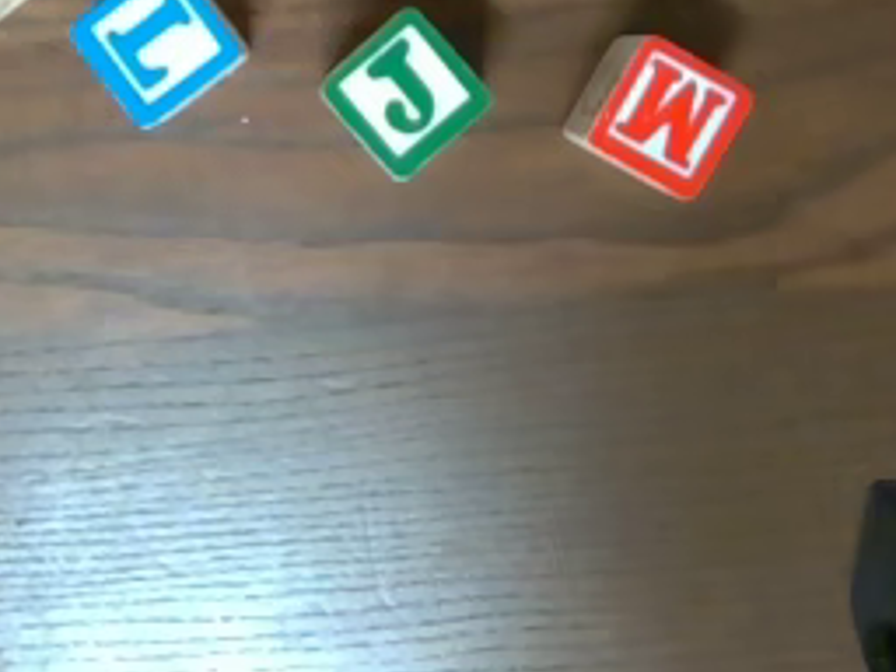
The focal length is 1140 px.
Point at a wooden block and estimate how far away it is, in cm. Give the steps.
Position in the image: (659, 113)
Edges: (597, 76), (723, 152)
Apparent size = √((723 - 597)² + (152 - 76)²) = 147 px
Actual size ≈ 3.4 cm
Distance from the camera = focal length × actual size / apparent size = 1140 × 3.4 / 147 = 26.4 cm
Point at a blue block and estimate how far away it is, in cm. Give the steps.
Position in the image: (155, 36)
Edges: (107, 82), (212, 1)
Apparent size = √((212 - 107)² + (82 - 1)²) = 133 px
Actual size ≈ 3.1 cm
Distance from the camera = focal length × actual size / apparent size = 1140 × 3.1 / 133 = 26.6 cm
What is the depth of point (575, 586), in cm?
31.3
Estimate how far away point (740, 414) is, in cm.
30.7
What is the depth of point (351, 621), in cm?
31.5
